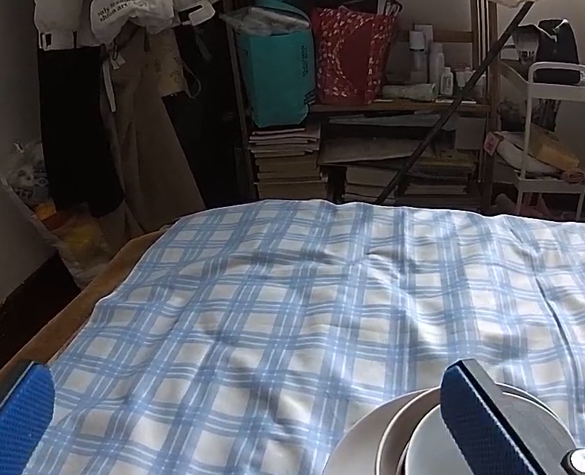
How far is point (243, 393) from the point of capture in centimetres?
38.0

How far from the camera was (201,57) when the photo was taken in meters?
1.25

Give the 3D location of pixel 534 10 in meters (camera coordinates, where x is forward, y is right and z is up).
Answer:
(1.090, 0.725, 0.650)

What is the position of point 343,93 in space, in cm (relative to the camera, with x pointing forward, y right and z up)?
(113.3, 13.5, 36.7)

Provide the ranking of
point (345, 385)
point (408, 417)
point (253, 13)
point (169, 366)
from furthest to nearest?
point (253, 13) → point (169, 366) → point (345, 385) → point (408, 417)

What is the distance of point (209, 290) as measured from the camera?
0.52m

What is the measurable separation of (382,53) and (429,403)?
1.00 meters

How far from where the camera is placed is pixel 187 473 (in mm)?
310

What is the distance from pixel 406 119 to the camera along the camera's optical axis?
1.17m

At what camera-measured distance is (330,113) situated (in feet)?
3.99

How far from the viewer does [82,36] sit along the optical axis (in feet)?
2.92

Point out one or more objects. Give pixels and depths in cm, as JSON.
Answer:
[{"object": "blue checked cloth", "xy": [255, 342], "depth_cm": 43.2}, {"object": "small white cart", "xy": [557, 141], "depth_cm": 99.5}, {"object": "cluttered shelf", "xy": [359, 82], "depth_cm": 111.2}]

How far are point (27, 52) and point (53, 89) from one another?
10.85 inches

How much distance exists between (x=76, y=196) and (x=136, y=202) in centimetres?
17.2

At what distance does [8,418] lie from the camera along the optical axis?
78mm

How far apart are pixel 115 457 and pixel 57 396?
0.12 metres

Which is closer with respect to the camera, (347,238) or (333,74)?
(347,238)

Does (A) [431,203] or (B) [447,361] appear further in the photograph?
(A) [431,203]
